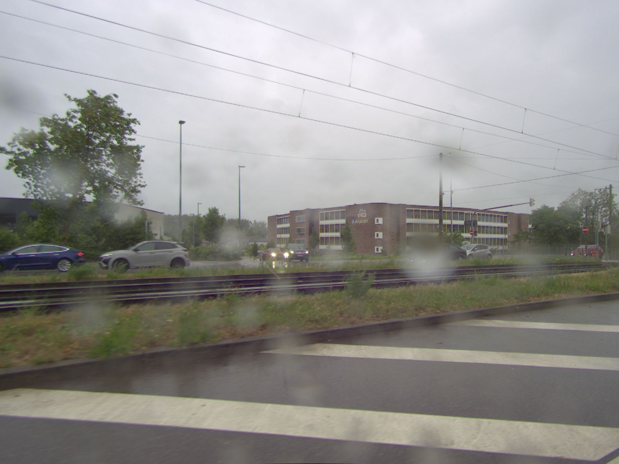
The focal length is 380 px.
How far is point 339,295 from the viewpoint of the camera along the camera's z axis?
794 cm

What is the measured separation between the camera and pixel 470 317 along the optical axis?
715cm

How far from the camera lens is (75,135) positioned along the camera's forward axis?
78.2 feet

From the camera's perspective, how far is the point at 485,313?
733 centimetres

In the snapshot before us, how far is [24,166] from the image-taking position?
26173 millimetres

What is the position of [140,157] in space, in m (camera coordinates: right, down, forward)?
(-11.80, -5.00, 26.75)

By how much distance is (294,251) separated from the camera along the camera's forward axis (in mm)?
33754

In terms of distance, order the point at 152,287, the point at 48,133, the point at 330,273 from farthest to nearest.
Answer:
the point at 48,133 → the point at 330,273 → the point at 152,287

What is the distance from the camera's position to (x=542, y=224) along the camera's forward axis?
59152mm

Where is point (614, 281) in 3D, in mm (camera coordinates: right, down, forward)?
(8865, 1394, 10932)

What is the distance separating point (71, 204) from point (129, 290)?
64.1 ft

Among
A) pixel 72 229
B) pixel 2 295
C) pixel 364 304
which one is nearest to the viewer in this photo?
pixel 364 304

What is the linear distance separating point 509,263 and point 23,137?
100 feet

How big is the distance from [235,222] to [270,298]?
3161 cm

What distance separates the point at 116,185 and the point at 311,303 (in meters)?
24.2

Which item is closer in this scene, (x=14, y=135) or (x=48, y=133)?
(x=48, y=133)

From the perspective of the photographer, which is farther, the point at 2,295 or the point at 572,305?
the point at 2,295

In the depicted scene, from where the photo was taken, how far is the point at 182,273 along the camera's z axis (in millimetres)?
13240

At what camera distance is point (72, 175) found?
2655 cm

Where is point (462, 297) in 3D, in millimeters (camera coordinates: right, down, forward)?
(3245, 1346, 8029)

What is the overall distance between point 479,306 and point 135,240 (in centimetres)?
2559

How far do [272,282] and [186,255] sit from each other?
9.16m
